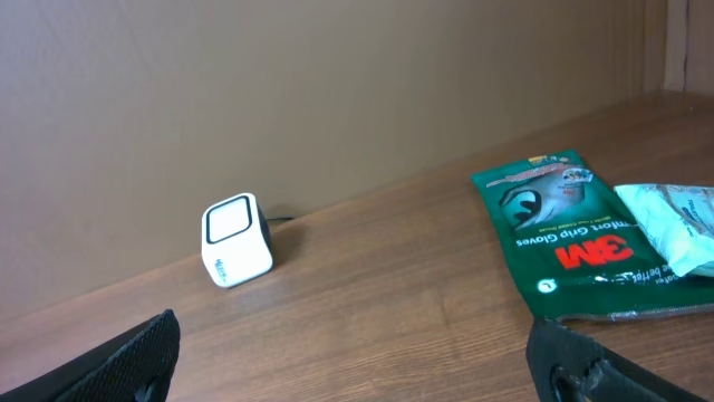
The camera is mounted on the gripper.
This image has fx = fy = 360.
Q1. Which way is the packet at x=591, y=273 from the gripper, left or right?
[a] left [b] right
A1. b

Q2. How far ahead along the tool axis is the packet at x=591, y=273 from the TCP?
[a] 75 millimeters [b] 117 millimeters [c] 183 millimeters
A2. c

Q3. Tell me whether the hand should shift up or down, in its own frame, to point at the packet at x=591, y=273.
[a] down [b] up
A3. a

